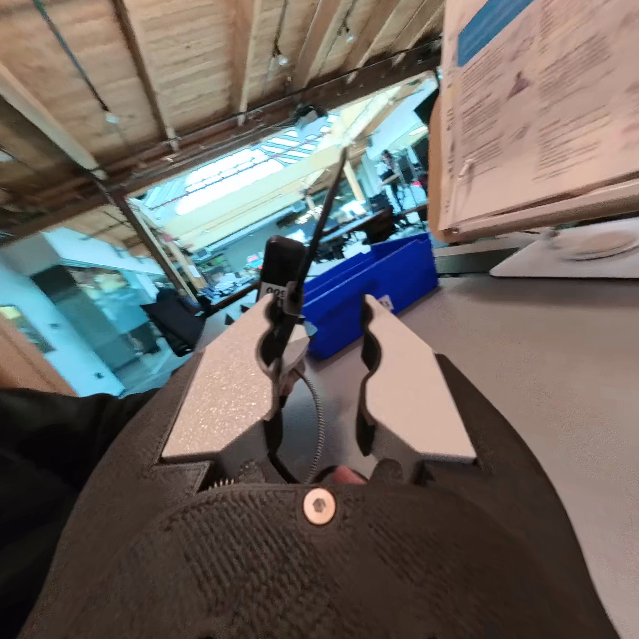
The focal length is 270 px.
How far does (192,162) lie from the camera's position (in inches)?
188.15

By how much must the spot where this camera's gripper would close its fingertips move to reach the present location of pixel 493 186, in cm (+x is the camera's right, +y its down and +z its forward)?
(22.1, -15.4, 18.7)

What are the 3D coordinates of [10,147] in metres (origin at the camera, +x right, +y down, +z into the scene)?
(-3.679, -2.053, 3.195)

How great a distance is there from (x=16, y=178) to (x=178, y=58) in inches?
108.23

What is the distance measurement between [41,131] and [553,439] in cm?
517.2

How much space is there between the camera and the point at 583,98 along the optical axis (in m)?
0.261

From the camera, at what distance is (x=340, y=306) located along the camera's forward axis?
44.1cm

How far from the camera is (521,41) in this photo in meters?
0.307

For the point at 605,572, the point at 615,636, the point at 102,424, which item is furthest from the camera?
the point at 102,424

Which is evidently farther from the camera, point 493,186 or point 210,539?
point 493,186

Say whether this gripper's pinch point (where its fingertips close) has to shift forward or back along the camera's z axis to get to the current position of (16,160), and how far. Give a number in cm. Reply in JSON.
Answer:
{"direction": "forward", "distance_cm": 324.1}

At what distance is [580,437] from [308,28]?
5.624m

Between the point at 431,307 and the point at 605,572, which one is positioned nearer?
the point at 605,572

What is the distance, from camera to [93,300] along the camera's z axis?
15.611 ft

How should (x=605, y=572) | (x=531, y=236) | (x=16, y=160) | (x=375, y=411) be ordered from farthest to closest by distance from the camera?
(x=16, y=160) > (x=531, y=236) > (x=605, y=572) > (x=375, y=411)

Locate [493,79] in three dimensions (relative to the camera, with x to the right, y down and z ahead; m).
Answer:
(0.219, -0.302, 0.338)

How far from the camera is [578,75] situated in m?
0.264

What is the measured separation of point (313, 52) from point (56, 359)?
5866 mm

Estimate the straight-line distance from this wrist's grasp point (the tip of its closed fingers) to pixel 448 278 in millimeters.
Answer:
452

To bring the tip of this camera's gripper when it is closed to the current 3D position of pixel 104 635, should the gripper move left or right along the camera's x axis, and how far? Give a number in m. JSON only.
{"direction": "left", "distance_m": 0.029}

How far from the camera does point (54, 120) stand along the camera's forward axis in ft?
9.672

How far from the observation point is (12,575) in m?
0.234

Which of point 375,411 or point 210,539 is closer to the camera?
point 210,539

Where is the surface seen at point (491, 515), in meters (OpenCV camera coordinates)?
(0.033, 0.038, 0.052)

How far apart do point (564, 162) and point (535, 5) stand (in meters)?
0.184

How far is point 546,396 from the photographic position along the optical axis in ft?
0.698

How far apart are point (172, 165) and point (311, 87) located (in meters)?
2.787
